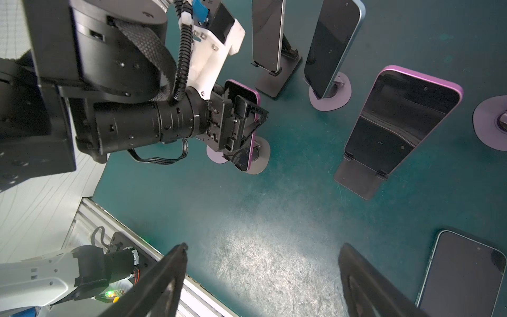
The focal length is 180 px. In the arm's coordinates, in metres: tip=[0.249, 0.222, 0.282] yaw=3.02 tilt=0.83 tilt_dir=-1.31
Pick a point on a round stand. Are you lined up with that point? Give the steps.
Round stand: at (262, 158)
Where the gripper would land if lowered straight down: (314, 221)
Error right in the image ≈ -0.103 m
Error up in the image ≈ 0.124 m
Image right, in the arm's axes = (cos(yaw), sin(yaw)) = (cos(3.02), sin(3.02)) = (-0.993, 0.121)
Image up, in the arm's axes = (-sin(yaw), cos(yaw)) = (-0.121, -0.993)
Move = error right * image right + error up * image up = -0.103 * (-0.993, 0.121) + 0.124 * (-0.121, -0.993) = (0.087, -0.136) m
Target = tip + move = (0.249, 0.222) + (0.087, -0.136) = (0.336, 0.086) m
Distance to move = sqrt(0.087^2 + (-0.136)^2) = 0.161 m
Lined up (within 0.02 m)? 0.161 >= 0.02, so no
